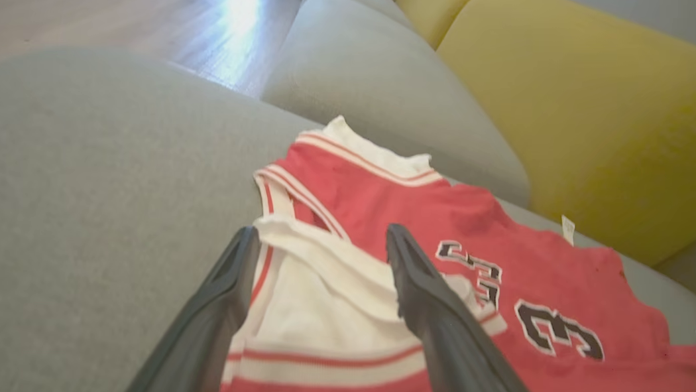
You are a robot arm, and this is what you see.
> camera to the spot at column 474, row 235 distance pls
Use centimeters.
30.7
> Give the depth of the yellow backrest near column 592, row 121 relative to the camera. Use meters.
0.665
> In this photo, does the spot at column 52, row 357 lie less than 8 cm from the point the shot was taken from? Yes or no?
No
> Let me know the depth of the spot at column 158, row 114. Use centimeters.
26.0
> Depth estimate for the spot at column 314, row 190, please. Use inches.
10.0
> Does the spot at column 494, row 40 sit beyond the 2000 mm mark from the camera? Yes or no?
No
